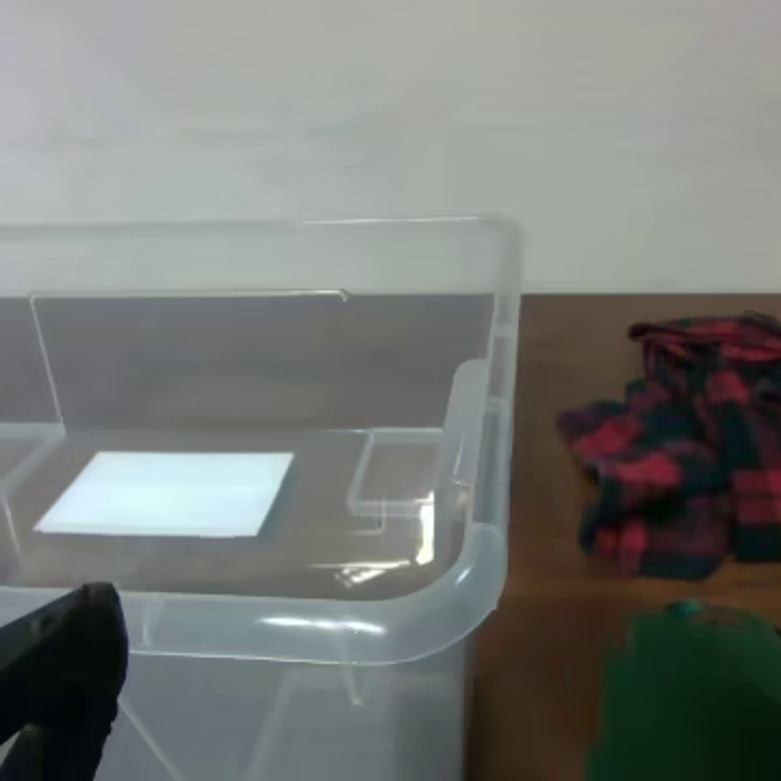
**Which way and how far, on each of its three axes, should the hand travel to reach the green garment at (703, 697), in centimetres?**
8.6 right; 14.2 down; 11.8 forward

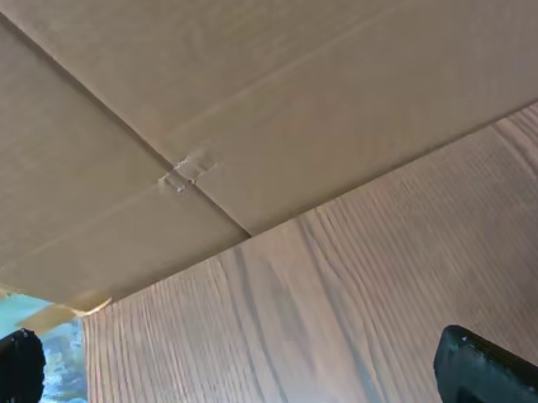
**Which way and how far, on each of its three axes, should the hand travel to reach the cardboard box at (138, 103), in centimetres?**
5.7 left; 1.6 up; 18.8 forward

